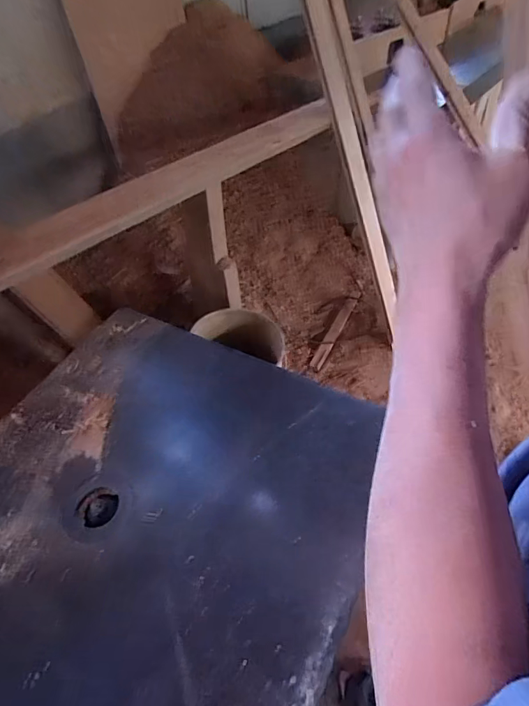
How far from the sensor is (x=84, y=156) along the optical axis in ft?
5.443

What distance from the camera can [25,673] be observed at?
468mm

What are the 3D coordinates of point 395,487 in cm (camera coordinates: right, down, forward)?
(6.6, 6.8, 21.3)

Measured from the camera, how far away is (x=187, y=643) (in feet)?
1.556

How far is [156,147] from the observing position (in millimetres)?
1731

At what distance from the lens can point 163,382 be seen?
679 millimetres

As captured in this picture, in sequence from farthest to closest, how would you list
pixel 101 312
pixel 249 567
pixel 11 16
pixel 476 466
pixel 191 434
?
pixel 101 312 → pixel 11 16 → pixel 191 434 → pixel 249 567 → pixel 476 466

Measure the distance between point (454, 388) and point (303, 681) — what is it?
15.63 inches

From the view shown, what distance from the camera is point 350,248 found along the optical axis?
1986mm

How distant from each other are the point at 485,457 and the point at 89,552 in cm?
50.1

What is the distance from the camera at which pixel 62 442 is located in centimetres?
63.7

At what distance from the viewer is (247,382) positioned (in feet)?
2.244

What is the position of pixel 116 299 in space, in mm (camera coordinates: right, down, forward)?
(-592, -215, 1710)

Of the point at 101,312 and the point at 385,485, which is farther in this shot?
the point at 101,312

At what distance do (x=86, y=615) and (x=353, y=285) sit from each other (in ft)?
5.556

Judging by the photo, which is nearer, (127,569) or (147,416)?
(127,569)

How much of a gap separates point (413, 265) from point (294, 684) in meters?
0.442

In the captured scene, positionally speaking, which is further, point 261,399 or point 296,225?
point 296,225

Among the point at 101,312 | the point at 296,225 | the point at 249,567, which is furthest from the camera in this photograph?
the point at 296,225

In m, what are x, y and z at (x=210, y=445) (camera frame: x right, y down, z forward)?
(-0.077, 0.132, 0.618)

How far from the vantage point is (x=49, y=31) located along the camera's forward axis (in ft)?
4.404

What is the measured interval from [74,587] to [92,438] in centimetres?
19.5

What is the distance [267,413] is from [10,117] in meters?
1.520
